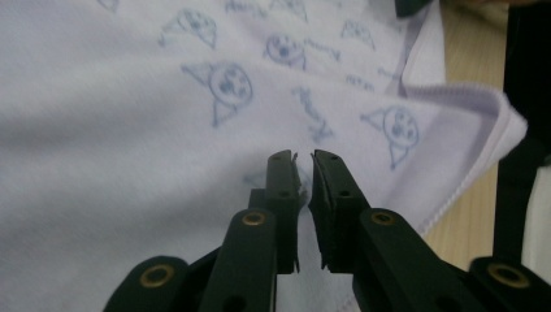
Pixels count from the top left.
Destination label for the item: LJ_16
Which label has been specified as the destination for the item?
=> The specified destination label is LJ_16.
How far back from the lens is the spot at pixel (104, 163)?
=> about 9.6 centimetres
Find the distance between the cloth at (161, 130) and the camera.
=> about 10.9 centimetres
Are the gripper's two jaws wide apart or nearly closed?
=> Nearly closed.
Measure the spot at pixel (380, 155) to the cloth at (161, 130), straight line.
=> about 10.6 centimetres
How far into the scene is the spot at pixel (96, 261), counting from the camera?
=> about 8.8 centimetres
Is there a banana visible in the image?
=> No, there is not.
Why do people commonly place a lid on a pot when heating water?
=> A lid retains heat, which allows the water to boil sooner.
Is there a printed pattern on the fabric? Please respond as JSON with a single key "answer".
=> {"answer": "yes"}
